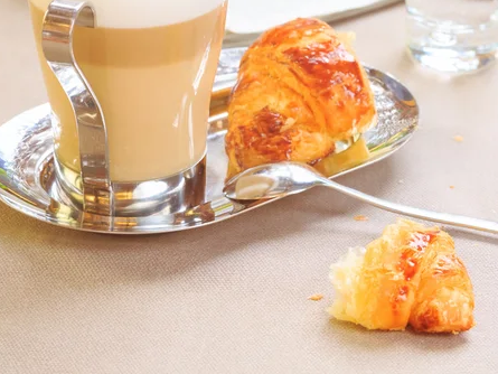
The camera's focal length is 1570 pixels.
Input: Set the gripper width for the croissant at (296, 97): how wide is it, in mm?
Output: About 55 mm, judging by the image.
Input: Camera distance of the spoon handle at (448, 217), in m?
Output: 0.614 m or so.
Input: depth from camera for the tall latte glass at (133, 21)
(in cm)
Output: Estimated at 60.3 cm.
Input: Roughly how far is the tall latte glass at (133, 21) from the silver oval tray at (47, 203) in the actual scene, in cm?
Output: approx 8.2 cm
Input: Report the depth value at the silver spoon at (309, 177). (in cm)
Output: It's about 62.8 cm away.
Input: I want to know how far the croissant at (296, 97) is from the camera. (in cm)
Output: Depth: 64.3 cm.
